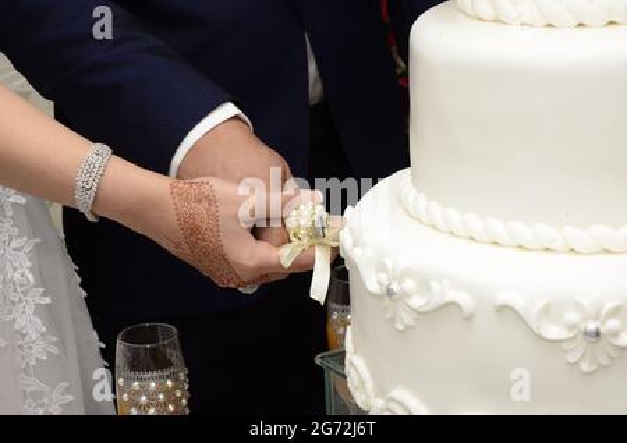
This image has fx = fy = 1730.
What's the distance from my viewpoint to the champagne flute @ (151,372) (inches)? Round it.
61 in
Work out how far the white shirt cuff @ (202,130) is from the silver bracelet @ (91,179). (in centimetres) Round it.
11 cm
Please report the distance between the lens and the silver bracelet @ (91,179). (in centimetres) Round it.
151 cm
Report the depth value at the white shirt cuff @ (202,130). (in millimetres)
1542 mm
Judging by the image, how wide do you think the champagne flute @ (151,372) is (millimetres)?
62 mm
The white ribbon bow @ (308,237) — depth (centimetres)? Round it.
147 cm
